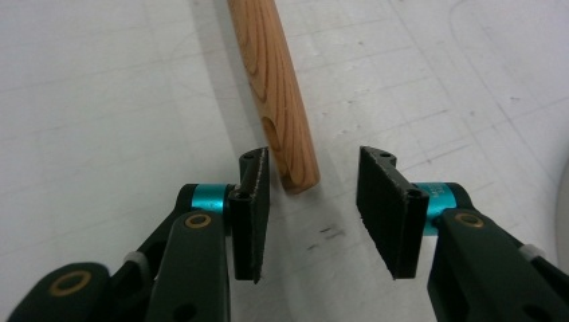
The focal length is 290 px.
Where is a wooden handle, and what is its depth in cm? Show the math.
Position in the image: (266, 55)
Edge pixels: (255, 98), (299, 86)
Apparent span = √((299 - 255)² + (98 - 86)²) = 46 px
Actual span ≈ 1.7 cm
Distance = focal length × actual span / apparent span = 290 × 1.7 / 46 = 10.7 cm
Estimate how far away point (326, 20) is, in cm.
14.6
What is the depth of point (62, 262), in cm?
9.0
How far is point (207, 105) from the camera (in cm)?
11.8
